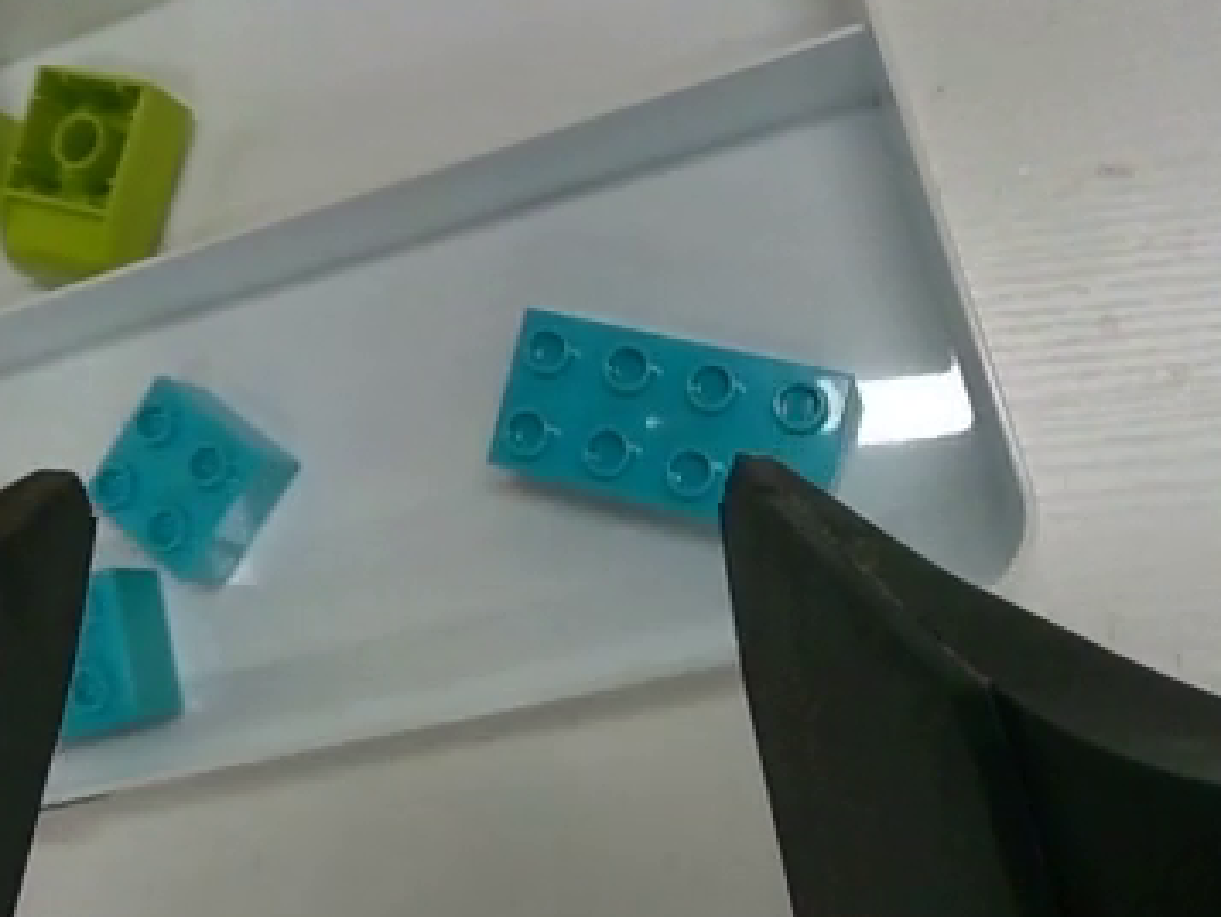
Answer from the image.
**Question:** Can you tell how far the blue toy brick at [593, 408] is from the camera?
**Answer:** Roughly 25.4 centimeters.

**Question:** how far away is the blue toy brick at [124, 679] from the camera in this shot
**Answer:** Roughly 27.6 centimeters.

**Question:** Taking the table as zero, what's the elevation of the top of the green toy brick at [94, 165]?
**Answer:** Roughly 2.8 centimeters.

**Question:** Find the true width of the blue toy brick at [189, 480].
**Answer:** Roughly 3.5 centimeters.

